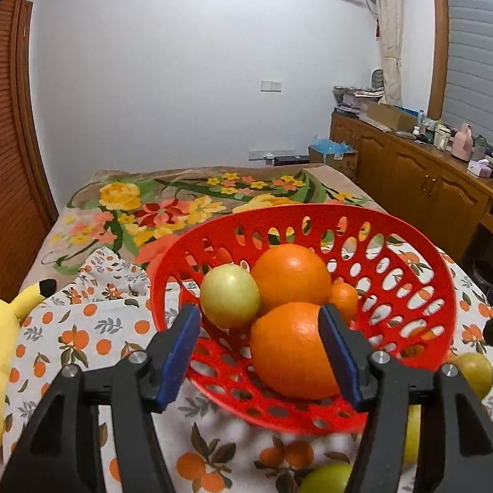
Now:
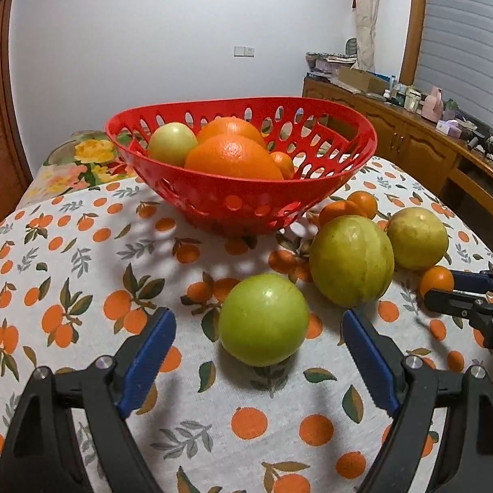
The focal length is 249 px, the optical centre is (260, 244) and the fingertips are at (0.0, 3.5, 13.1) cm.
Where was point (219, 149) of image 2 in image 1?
[291, 333]
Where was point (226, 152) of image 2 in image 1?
[300, 339]
